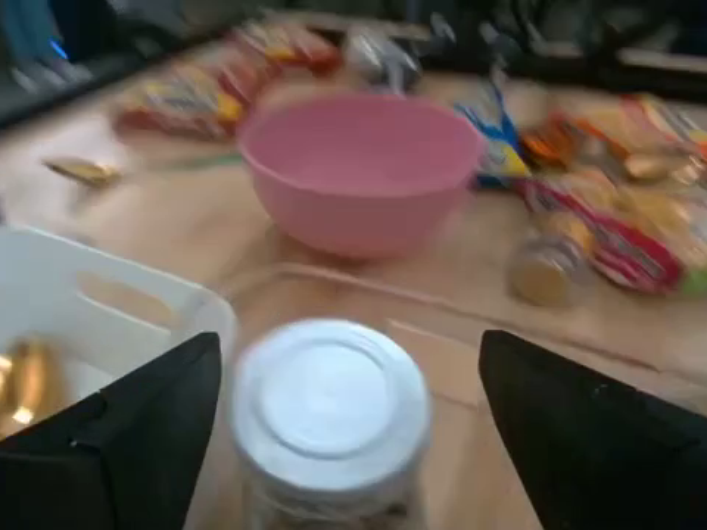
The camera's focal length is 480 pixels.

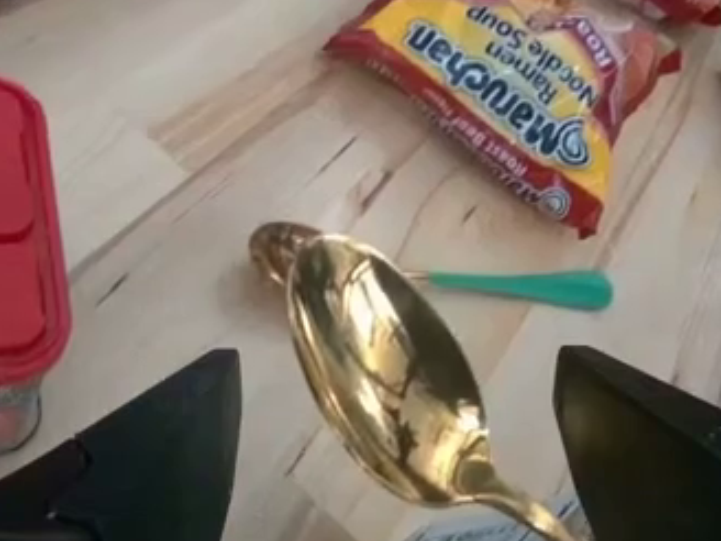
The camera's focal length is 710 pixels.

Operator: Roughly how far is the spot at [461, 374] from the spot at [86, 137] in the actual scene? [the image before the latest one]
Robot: A string stretched from the spot at [461, 374] to the spot at [86, 137] would measure 42.0 centimetres.
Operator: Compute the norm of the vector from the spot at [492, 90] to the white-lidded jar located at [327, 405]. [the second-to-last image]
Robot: The distance from the spot at [492, 90] to the white-lidded jar located at [327, 405] is 41.2 centimetres.
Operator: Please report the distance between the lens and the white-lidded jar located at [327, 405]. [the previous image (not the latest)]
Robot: Measured from the camera, the white-lidded jar located at [327, 405] is 10.2 centimetres away.
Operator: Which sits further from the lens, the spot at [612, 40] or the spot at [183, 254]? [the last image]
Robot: From the camera's viewpoint, the farther of the spot at [183, 254] and the spot at [612, 40] is the spot at [612, 40].
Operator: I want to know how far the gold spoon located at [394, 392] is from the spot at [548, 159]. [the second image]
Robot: The gold spoon located at [394, 392] and the spot at [548, 159] sit about 20.6 centimetres from each other.
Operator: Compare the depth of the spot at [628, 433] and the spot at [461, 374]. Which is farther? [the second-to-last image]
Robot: Comparing how far the spot at [628, 433] and the spot at [461, 374] are from the camera, the farther is the spot at [461, 374].
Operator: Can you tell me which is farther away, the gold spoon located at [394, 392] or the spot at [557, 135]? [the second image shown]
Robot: Measured from the camera, the farther of the gold spoon located at [394, 392] and the spot at [557, 135] is the spot at [557, 135].
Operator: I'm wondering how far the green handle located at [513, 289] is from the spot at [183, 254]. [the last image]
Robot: The vector from the spot at [183, 254] to the green handle located at [513, 289] has a length of 13.6 centimetres.
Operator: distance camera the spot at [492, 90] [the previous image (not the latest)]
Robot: Seen from the camera, the spot at [492, 90] lies at a depth of 44.4 centimetres.
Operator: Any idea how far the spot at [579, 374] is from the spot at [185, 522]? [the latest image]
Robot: The Euclidean distance from the spot at [579, 374] to the spot at [185, 522] measures 5.6 centimetres.
